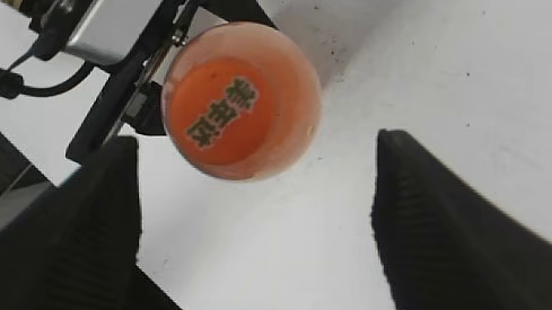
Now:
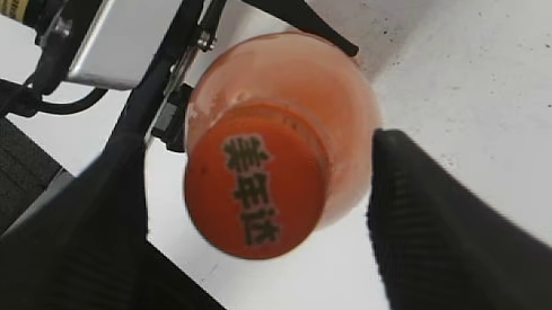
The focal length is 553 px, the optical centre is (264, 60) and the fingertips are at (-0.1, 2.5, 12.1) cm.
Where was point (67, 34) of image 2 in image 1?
[69, 10]
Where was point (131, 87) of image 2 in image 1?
[115, 64]
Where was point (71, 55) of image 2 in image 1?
[71, 28]
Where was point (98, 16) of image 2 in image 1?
out of view
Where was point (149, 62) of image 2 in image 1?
[130, 47]
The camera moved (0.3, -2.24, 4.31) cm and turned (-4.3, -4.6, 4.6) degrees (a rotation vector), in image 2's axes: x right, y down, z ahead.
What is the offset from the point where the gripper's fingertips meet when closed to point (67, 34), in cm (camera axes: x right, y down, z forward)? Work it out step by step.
In image 1: (69, 10)
Lens distortion: small
With the camera's turn undone = (69, 10) rotated by (4.3, 4.6, -4.6) degrees = (111, -17)
Parallax in y = -17 - 34 = -51 px
Pixels from centre = -17 - 60 = -77 px
Depth = (focal length · move down - pixels from centre · move ahead) / parallax = (553 · (-2.24) - (-77) · 4.31) / (-51) = (-1238.72 - (-331.87)) / (-51) = -906.85 / (-51) = 17.8 cm
Right of the camera = (x - centre x) · depth / focal length = (67 - 264) · 17.8 / 553 = -6.3 cm
Down from the camera = (y - centre y) · depth / focal length = (34 - 60) · 17.8 / 553 = -0.8 cm
From the fingertips = (right, down, depth) - fingertips = (-6.3, -0.8, 17.8) - (-0.1, 2.5, 12.1) = (-6.2, -3.3, 5.7) cm
Is that point where the fingertips would close? no
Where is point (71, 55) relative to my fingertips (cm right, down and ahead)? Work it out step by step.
In image 1: (71, 28)
Lens distortion: small
With the camera's turn undone = (71, 28) rotated by (4.3, 4.6, -4.6) degrees = (115, 1)
Parallax in y = 1 - 55 = -54 px
Pixels from centre = 1 - 60 = -59 px
Depth = (focal length · move down - pixels from centre · move ahead) / parallax = (553 · (-2.24) - (-59) · 4.31) / (-54) = (-1238.72 - (-254.29)) / (-54) = -984.43 / (-54) = 18.2 cm
Right of the camera = (x - centre x) · depth / focal length = (71 - 264) · 18.2 / 553 = -6.4 cm
Down from the camera = (y - centre y) · depth / focal length = (55 - 60) · 18.2 / 553 = -0.2 cm
From the fingertips = (right, down, depth) - fingertips = (-6.4, -0.2, 18.2) - (-0.1, 2.5, 12.1) = (-6.3, -2.7, 6.1) cm
Is that point where the fingertips would close? no
